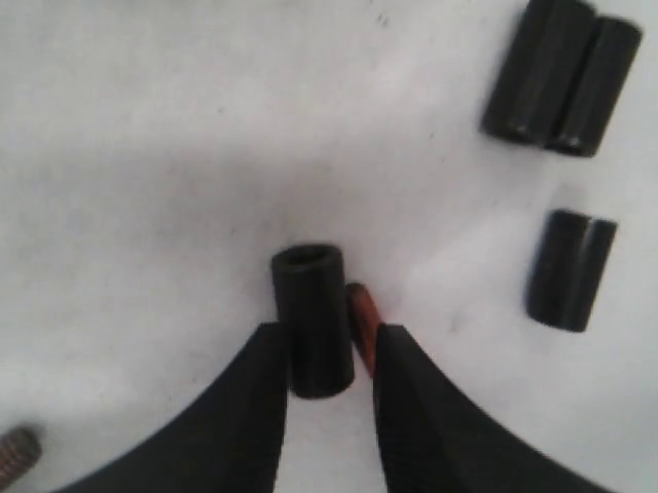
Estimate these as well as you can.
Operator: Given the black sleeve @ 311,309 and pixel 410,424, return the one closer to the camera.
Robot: Pixel 410,424.
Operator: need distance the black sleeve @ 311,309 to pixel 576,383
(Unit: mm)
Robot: 124 millimeters.
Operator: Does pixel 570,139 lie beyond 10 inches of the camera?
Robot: Nope.
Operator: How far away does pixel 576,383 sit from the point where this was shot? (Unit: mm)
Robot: 187 millimeters.
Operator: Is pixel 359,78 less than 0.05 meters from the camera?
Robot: Nope.
